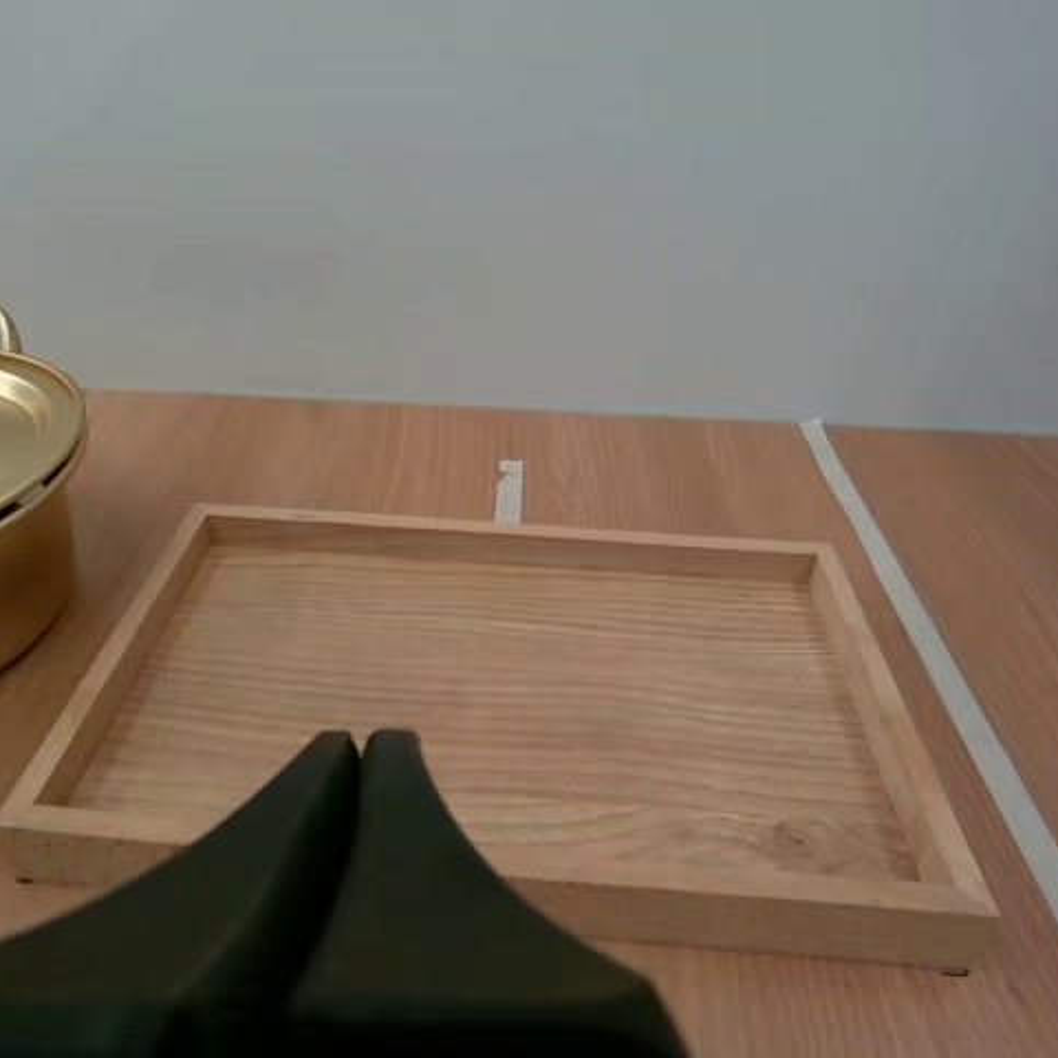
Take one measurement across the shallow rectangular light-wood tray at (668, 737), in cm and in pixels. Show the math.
Physical span ≈ 25.8 cm
Opposite edges: (81, 685), (928, 761)
Span in pixels = √((928 − 81)² + (761 − 685)²) = 850 px
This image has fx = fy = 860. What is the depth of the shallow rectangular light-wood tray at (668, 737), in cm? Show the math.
Distance from the camera = focal length × physical span ÷ span in pixels = 860 × 25.8 ÷ 850 = 26.1 cm
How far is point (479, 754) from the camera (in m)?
0.27
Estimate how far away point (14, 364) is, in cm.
34.7
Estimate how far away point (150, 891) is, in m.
0.07
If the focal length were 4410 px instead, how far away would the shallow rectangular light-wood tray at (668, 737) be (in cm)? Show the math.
Distance from the camera = focal length × physical span ÷ span in pixels = 4410 × 25.8 ÷ 850 = 133.9 cm
